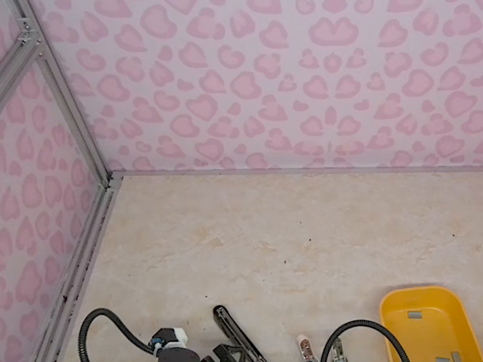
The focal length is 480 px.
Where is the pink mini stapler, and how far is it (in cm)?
(303, 341), 86.9 cm
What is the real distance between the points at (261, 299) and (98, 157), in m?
0.576
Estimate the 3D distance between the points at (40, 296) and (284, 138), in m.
0.654
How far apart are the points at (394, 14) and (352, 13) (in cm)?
8.5
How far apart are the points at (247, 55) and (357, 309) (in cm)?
58.8
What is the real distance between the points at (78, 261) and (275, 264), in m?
0.470
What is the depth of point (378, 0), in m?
0.938
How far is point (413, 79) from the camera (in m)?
1.075
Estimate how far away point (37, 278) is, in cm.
100.1
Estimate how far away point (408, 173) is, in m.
1.240
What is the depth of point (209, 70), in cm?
105.1
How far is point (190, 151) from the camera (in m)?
1.220
